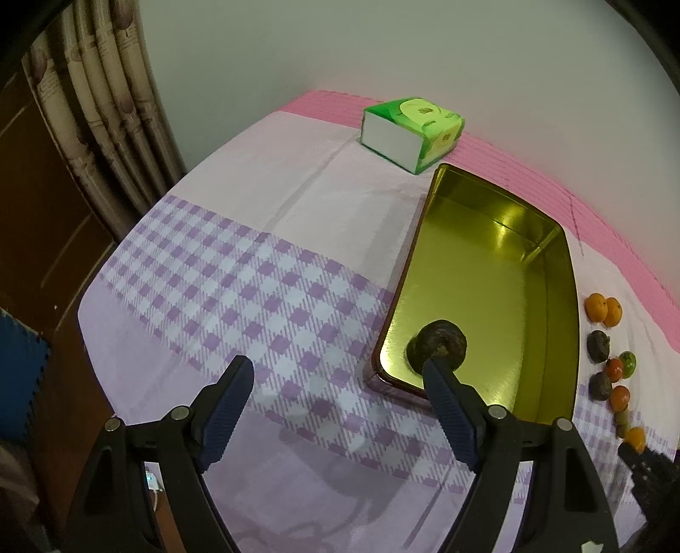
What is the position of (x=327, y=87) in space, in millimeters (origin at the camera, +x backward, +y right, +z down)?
(-438, -24, -434)

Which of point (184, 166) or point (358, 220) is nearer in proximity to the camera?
point (358, 220)

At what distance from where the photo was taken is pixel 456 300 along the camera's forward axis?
0.729ft

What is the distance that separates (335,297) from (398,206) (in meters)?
0.13

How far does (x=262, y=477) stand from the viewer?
0.15 meters

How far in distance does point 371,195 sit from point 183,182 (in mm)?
246

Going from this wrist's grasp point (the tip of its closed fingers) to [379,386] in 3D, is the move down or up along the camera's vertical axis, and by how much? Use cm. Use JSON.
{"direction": "down", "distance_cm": 3.1}

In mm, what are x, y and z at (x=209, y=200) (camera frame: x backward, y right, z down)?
(-267, -151, -105)

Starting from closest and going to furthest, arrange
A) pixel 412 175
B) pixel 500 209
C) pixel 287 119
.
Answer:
1. pixel 500 209
2. pixel 412 175
3. pixel 287 119

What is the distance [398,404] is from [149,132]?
3.637 ft

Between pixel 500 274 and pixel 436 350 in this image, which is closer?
pixel 436 350

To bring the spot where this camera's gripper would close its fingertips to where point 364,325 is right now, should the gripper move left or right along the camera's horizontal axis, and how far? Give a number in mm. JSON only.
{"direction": "right", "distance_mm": 21}

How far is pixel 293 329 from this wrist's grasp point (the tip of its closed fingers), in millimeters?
79

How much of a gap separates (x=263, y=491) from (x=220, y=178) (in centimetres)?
33.3

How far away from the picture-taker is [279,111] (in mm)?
383

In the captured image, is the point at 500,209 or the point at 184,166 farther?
the point at 184,166

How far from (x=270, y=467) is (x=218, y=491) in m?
0.05

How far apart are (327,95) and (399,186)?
1.055 ft

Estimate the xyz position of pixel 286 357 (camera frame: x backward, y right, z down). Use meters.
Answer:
(-0.191, -0.040, 0.051)

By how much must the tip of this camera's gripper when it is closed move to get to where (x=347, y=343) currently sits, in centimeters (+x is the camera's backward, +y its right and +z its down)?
(-6.9, 0.7, 0.7)

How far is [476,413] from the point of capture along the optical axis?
69 millimetres

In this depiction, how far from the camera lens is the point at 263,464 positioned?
0.500ft

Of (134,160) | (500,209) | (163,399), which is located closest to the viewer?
(163,399)

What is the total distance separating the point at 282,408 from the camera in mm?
173

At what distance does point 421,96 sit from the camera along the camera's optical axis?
37.8 cm

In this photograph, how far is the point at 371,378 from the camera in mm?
172

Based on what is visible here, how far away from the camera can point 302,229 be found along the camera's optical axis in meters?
0.25
